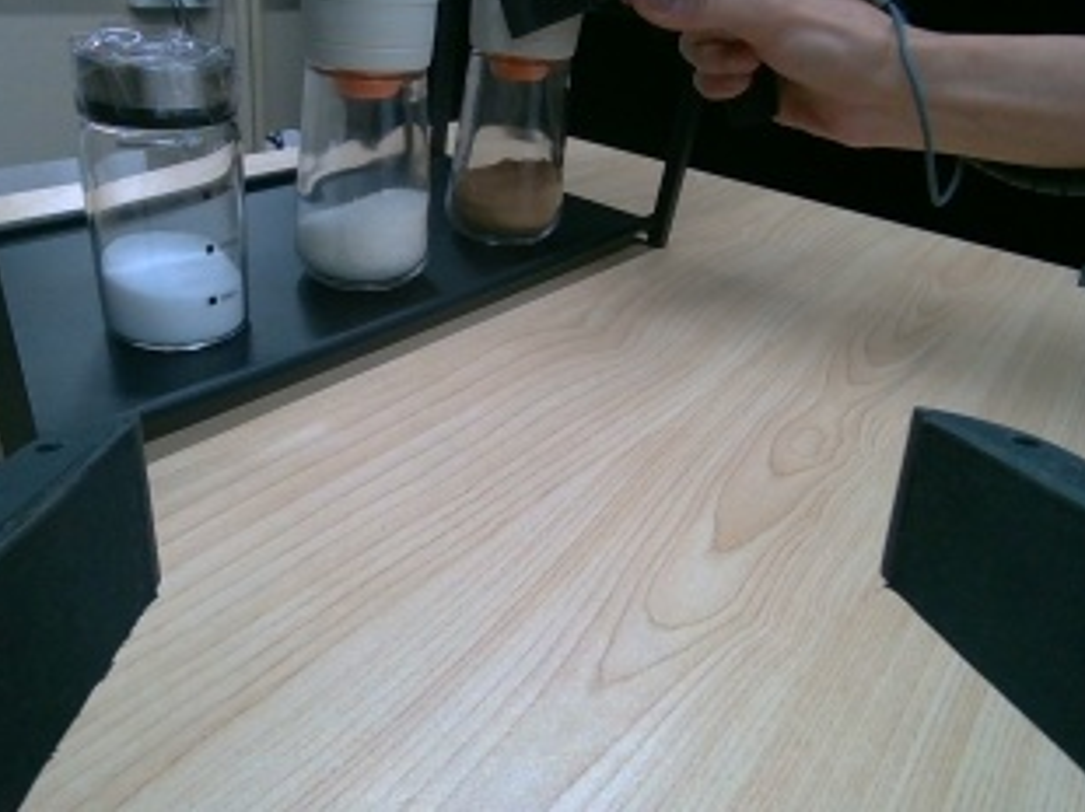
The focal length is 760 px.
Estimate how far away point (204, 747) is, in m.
0.18
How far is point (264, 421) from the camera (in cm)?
30.2
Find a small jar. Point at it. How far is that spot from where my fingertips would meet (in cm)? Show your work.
Where the fingertips would meet: at (502, 444), depth ≈ 11.4 cm
Small jar: at (162, 152), depth ≈ 28.2 cm
Ahead = object depth − fingertip depth = 28.2 − 11.4 = 16.8 cm
Right of the fingertips ≈ -11.2 cm
Down from the fingertips ≈ -9.7 cm
Straight-line distance = √(ahead² + right² + down²) = √(16.8² + (-11.2)² + (-9.7)²) = 22.4 cm
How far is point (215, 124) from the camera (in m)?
0.29
